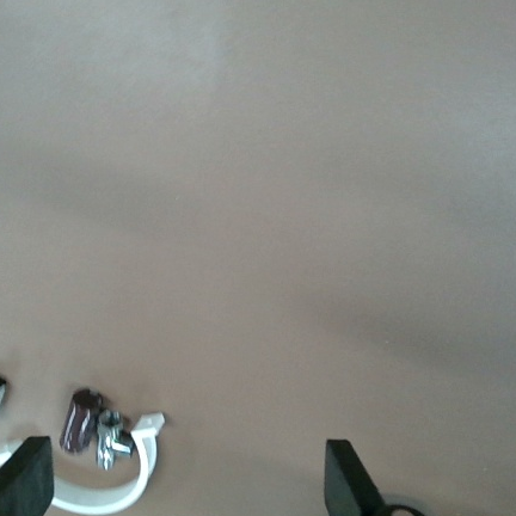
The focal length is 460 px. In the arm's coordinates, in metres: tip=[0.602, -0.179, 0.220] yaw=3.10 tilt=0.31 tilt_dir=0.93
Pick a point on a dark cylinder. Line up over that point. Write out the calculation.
Dark cylinder: pixel (80, 422)
Spot straight below the gripper: (254, 271)
Offset right in the image ≈ -0.162 m
Offset up in the image ≈ -0.151 m
Image right, in the arm's axes = (cos(yaw), sin(yaw)) = (cos(3.10), sin(3.10)) = (-0.999, 0.042)
Image up, in the arm's axes = (-sin(yaw), cos(yaw)) = (-0.042, -0.999)
Move = offset right × image right + offset up × image up = -0.162 × (-0.999, 0.042) + (-0.151) × (-0.042, -0.999) = (0.168, 0.144) m
Target = tip + move = (0.602, -0.179) + (0.168, 0.144) = (0.770, -0.035) m
Length of the move = √(0.168² + 0.144²) = 0.221 m
Lined up before moving (within 0.02 m)? 0.221 ≥ 0.02, so no
